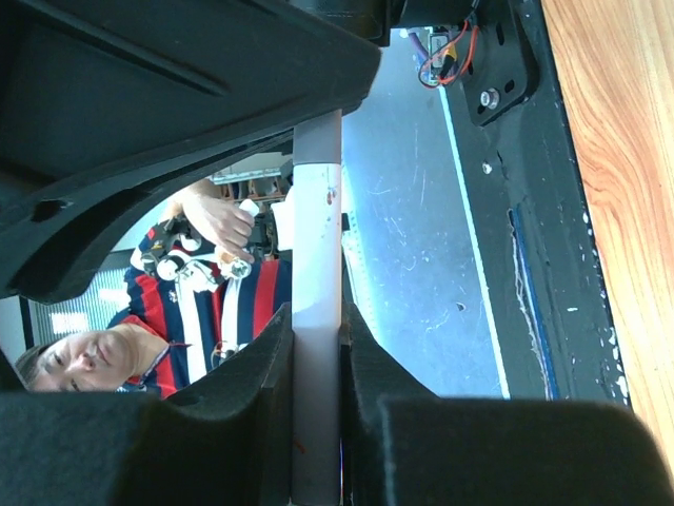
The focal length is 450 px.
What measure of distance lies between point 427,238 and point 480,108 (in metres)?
0.16

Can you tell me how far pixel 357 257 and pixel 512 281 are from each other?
1.362ft

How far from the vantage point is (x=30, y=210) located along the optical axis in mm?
94

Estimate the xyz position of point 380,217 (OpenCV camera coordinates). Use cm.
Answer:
(5.8, -4.7, 59.7)

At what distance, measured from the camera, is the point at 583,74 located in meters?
0.24

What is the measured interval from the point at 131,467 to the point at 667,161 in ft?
0.81

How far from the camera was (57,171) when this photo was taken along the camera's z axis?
96 millimetres

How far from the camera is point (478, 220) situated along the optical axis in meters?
0.37

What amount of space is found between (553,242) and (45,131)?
278 mm

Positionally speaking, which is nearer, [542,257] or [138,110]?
[138,110]

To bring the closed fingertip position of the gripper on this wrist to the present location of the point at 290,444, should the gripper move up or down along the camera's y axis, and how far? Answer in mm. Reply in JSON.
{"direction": "down", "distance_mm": 24}

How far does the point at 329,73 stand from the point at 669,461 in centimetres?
26.1

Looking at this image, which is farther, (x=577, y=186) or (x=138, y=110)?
(x=577, y=186)

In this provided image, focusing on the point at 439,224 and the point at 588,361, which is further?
the point at 439,224

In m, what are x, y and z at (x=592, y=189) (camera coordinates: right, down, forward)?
(0.143, -0.036, 0.251)

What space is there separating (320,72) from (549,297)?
25.6cm

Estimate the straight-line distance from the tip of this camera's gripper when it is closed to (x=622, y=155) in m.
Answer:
0.18

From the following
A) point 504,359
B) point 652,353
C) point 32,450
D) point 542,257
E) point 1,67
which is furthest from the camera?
point 504,359

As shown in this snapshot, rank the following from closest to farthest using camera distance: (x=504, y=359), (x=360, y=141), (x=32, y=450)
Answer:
(x=32, y=450), (x=504, y=359), (x=360, y=141)

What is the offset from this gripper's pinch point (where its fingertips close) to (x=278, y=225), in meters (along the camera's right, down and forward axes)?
(-0.126, -0.081, 0.869)

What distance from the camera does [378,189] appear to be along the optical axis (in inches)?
23.00

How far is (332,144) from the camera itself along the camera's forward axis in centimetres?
11.5

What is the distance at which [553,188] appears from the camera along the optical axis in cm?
27.9

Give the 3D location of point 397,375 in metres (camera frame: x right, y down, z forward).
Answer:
(0.011, 0.023, 0.084)

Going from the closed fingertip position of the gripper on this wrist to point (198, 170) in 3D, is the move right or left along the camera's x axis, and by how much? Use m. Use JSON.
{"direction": "left", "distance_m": 0.034}

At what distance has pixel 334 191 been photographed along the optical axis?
0.12m

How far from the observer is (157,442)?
38 millimetres
